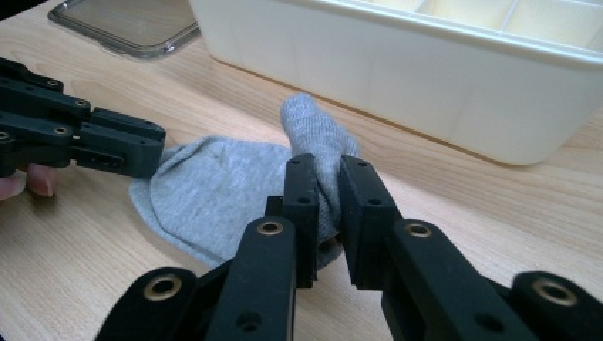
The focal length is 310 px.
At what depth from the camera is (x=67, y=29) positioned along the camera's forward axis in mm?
337

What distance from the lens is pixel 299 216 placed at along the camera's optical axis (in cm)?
7.5

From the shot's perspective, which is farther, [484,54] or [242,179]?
[242,179]

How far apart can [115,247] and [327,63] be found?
0.170m

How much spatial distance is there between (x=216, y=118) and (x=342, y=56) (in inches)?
4.04

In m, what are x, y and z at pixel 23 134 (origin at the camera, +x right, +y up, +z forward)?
(-0.126, 0.016, 0.140)

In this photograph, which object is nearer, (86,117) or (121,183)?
(86,117)

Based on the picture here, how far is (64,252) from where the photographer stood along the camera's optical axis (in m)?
0.172

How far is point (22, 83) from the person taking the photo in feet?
0.546

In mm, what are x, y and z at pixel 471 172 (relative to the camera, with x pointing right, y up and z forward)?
(104, -2, 188)

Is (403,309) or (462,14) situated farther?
(462,14)

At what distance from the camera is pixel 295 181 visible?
3.35 inches

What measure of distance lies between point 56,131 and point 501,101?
0.221 m

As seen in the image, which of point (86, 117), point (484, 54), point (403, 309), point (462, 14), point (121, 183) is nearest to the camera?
point (403, 309)

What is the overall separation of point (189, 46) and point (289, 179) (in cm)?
26.8

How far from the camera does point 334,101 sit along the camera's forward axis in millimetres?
234

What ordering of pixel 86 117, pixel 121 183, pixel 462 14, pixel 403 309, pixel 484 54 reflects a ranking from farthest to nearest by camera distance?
pixel 462 14 → pixel 121 183 → pixel 86 117 → pixel 484 54 → pixel 403 309

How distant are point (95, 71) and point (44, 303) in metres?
0.212

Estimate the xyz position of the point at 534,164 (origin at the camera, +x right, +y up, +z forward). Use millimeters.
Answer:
(144, 4, 189)

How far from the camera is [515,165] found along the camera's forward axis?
18.9 centimetres

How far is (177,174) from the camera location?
19.1 centimetres

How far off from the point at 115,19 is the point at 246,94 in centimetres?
21.5

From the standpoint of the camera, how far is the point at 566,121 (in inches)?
5.92
